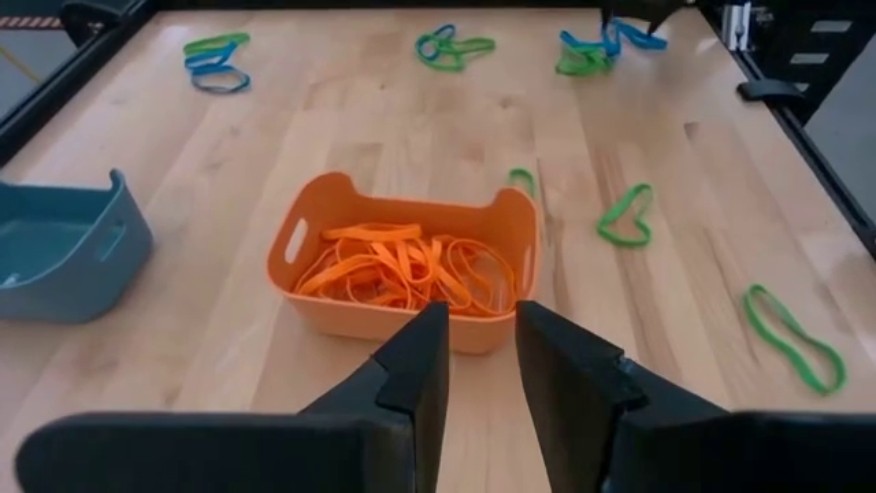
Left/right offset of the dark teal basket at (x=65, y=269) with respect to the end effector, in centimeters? It's 23.3 centimeters to the left.
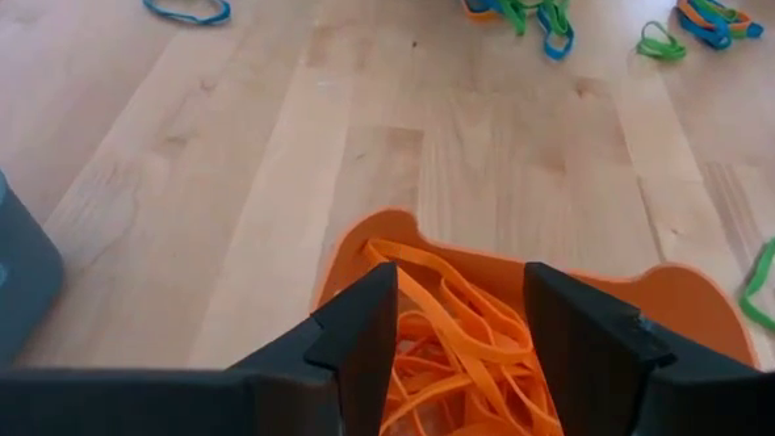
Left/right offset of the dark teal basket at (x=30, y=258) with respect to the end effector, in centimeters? It's 17.0 centimeters to the left.
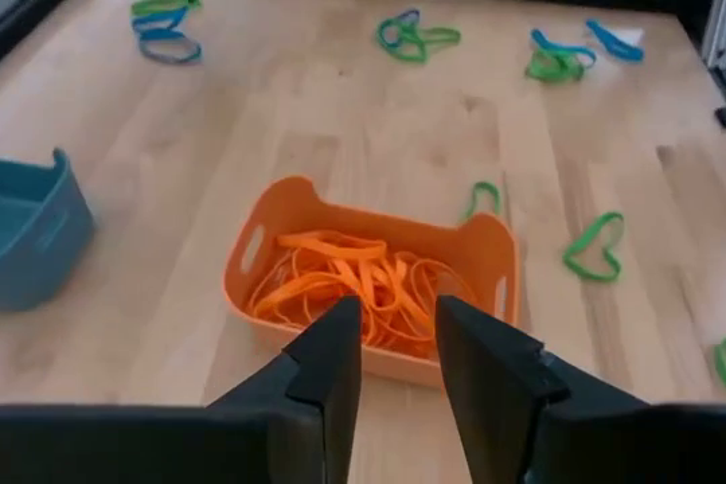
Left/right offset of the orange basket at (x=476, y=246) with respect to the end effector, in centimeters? It's 6.3 centimeters to the right.
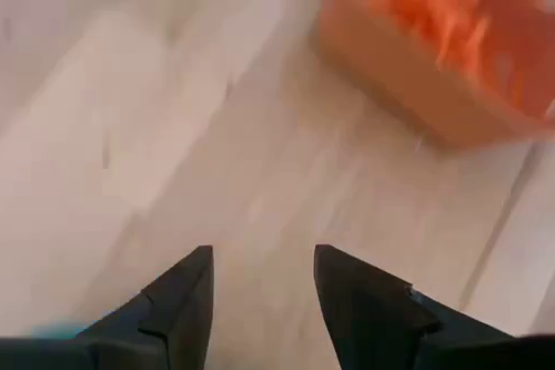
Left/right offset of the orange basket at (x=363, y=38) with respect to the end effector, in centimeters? It's 6.3 centimeters to the right.
